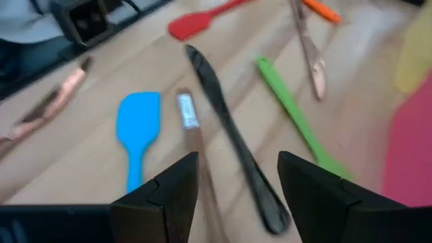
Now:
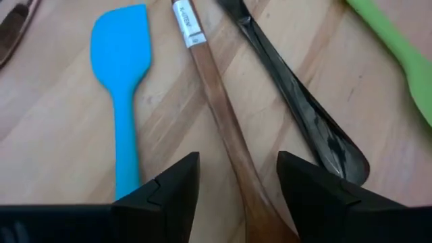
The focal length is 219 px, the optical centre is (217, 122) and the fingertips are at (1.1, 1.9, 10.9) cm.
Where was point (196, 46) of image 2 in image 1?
[191, 127]
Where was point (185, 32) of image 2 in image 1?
[184, 116]
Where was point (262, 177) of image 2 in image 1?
[224, 222]
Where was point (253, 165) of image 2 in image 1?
[219, 213]
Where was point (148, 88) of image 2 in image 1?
[155, 150]
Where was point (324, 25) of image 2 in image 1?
[274, 126]
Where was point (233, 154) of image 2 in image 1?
[207, 204]
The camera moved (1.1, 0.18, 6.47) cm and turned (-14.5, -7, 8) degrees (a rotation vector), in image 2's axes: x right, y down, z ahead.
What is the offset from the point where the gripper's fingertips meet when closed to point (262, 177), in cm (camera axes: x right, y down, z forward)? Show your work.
Match in image 1: (224, 222)
Lens distortion: small
With the camera's turn undone = (224, 222) rotated by (14.5, 7, -8) degrees = (259, 158)
Disparity in y = 158 - 177 = -19 px
Pixels from centre = 158 - 122 = 36 px
Depth = (focal length * move down - pixels from centre * move ahead) / disparity = (219 * 0.18 - 36 * 6.47) / (-19) = (39.42 - 232.92) / (-19) = -193.5 / (-19) = 10.2 cm
Right of the camera = (x - centre x) * depth / focal length = (262 - 217) * 10.2 / 219 = 2.1 cm
Down from the camera = (y - centre y) * depth / focal length = (177 - 122) * 10.2 / 219 = 2.6 cm
Offset = (right, down, depth) - fingertips = (2.1, 2.6, 10.2) - (1.1, 1.9, 10.9) = (1.0, 0.7, -0.7) cm
If I closed now, would that point be between the fingertips? yes
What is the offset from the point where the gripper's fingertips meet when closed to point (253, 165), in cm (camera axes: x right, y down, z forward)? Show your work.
Match in image 1: (219, 213)
Lens distortion: small, but the shift is too small to rely on once the turn is undone
Depth by eye ~ 10.4 cm
Right of the camera = (x - centre x) * depth / focal length = (253 - 217) * 10.4 / 219 = 1.7 cm
Down from the camera = (y - centre y) * depth / focal length = (165 - 122) * 10.4 / 219 = 2.0 cm
Offset = (right, down, depth) - fingertips = (1.7, 2.0, 10.4) - (1.1, 1.9, 10.9) = (0.6, 0.1, -0.5) cm
If I closed now, would that point be between the fingertips? yes
